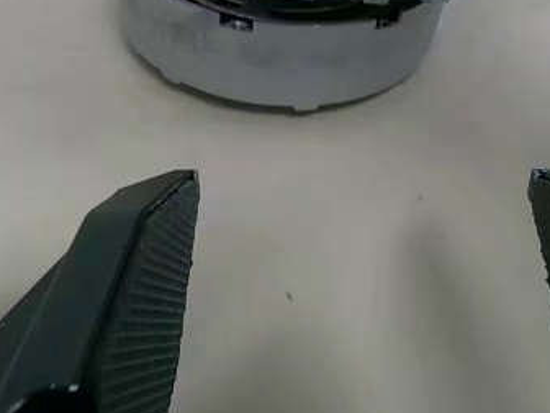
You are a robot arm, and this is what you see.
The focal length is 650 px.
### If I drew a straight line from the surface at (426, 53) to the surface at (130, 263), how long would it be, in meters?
Approximately 0.124 metres.

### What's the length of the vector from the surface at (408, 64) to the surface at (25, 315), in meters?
About 0.123 metres, straight-line.

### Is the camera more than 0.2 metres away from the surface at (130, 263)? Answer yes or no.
No

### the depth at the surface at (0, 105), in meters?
Close to 0.148 metres.

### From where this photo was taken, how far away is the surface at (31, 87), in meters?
Looks like 0.154 metres.

